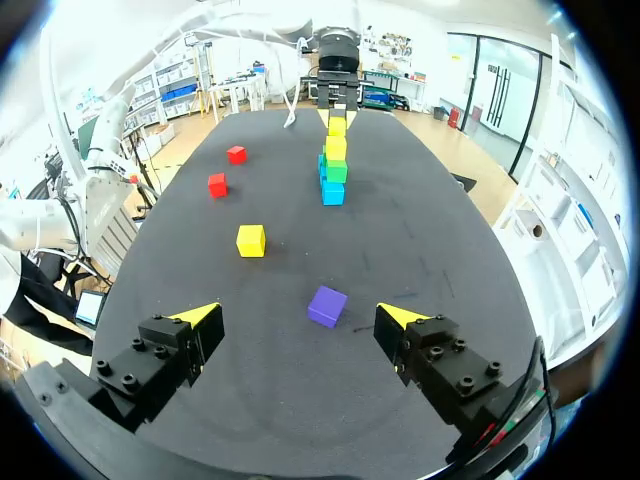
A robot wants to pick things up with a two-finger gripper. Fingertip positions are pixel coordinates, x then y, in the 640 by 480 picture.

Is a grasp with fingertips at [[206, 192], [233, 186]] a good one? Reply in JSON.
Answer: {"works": true}

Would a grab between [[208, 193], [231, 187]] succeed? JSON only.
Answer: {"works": true}

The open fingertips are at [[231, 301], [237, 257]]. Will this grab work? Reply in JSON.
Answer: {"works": false, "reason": "finger_hits_object"}

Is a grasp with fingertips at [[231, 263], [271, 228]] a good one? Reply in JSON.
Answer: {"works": true}

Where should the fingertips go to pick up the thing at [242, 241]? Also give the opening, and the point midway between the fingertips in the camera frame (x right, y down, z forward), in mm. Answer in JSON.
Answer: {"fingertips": [[234, 246], [273, 245]], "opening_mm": 52, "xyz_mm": [-70, 17, 271]}

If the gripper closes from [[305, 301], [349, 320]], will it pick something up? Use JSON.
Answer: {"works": true}

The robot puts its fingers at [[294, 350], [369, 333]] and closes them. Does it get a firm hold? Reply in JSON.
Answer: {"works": false, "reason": "misses"}

